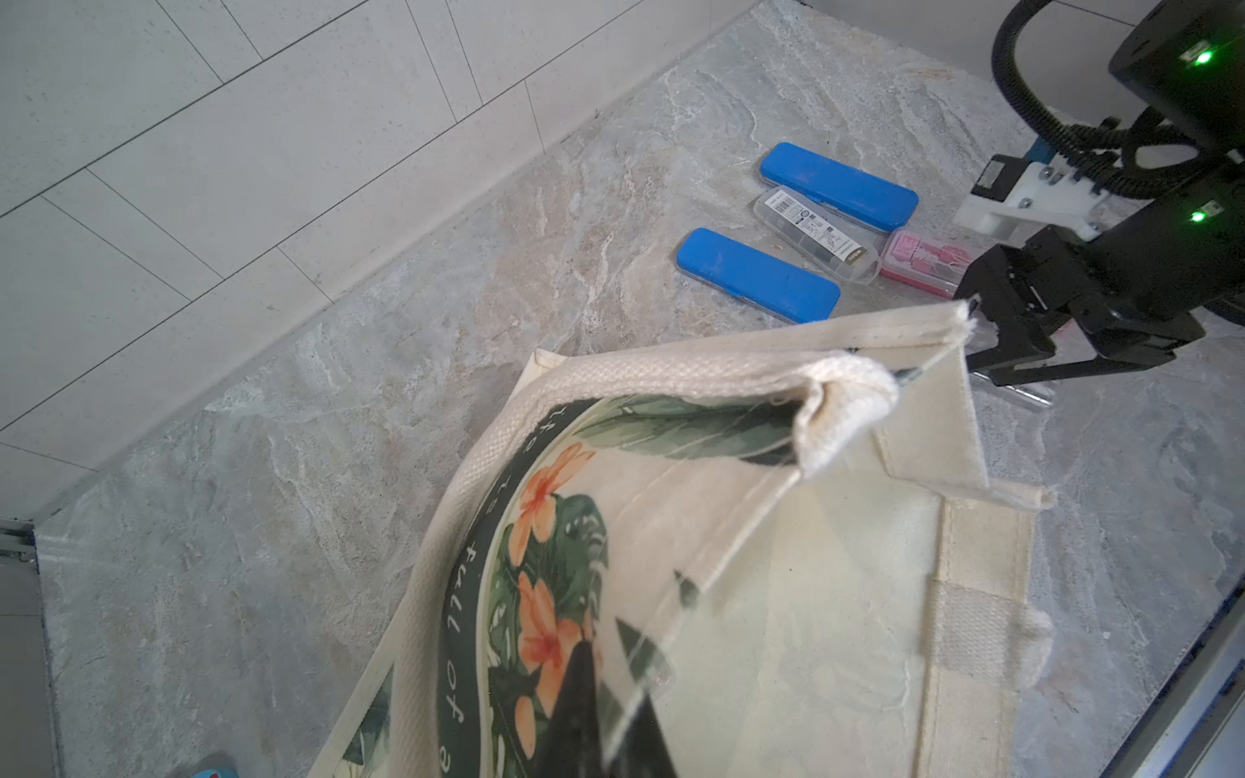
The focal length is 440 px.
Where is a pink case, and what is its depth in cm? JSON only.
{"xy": [923, 260], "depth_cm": 41.2}
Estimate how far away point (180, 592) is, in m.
0.390
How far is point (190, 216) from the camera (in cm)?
39.9
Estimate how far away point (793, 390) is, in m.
0.091
